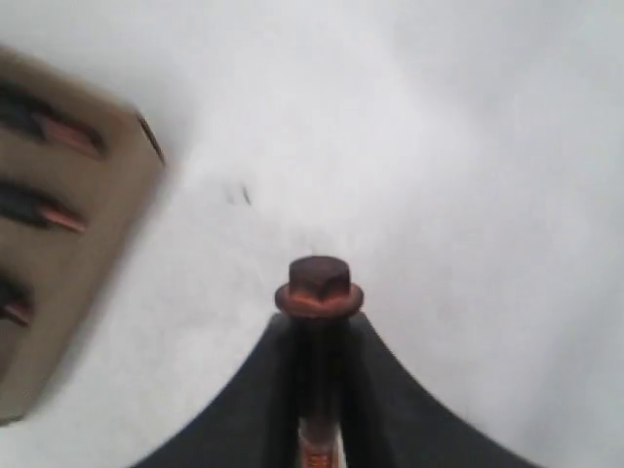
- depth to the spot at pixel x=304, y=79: 231 mm.
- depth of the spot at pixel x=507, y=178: 231 mm.
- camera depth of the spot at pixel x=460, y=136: 230 mm.
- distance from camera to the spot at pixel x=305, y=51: 233 mm.
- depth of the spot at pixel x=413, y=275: 232 mm.
